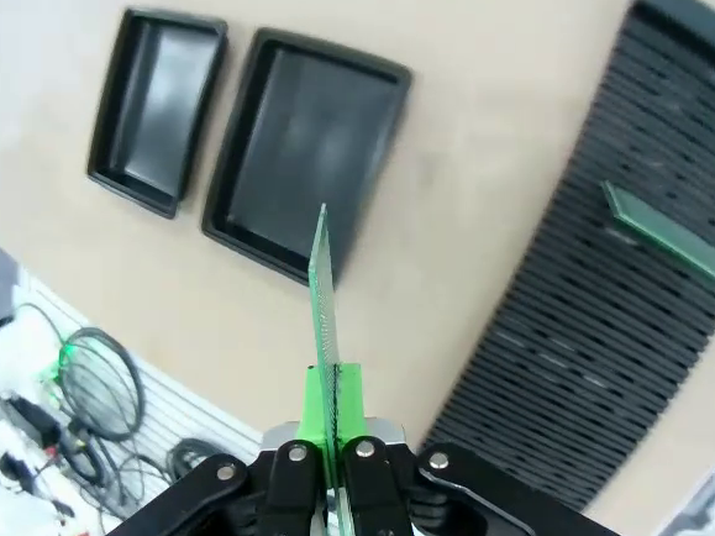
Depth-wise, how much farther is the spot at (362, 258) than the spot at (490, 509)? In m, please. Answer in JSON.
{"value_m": 0.29}
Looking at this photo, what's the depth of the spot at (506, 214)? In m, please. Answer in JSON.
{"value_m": 0.33}
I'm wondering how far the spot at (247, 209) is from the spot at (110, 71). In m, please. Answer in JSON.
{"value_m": 0.21}
